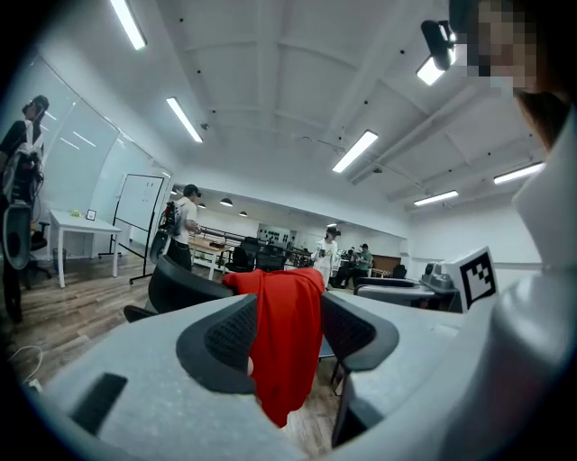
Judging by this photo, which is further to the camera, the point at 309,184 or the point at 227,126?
the point at 309,184

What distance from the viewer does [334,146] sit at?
229.0 cm

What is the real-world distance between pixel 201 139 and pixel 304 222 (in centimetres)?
481.2

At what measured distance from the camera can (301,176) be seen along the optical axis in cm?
411.2

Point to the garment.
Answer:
(284, 311)

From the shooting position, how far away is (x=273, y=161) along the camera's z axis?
13.214ft

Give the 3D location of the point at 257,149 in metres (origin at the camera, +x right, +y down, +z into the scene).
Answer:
(-1.013, -2.524, 3.977)

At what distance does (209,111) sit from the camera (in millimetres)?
2467

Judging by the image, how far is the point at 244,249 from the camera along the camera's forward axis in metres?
2.921

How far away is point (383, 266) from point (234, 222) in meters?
7.340

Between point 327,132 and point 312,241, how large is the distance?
4.291 metres

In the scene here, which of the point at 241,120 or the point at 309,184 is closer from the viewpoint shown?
the point at 241,120

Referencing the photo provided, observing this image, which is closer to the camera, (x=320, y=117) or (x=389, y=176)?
(x=320, y=117)

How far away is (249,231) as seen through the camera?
628.3 centimetres

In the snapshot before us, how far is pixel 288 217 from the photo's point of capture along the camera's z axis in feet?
19.779

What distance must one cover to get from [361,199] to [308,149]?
2.424 meters

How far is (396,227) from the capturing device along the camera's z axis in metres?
4.448

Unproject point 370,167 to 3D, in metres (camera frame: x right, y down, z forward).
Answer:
(2.282, -1.693, 3.313)
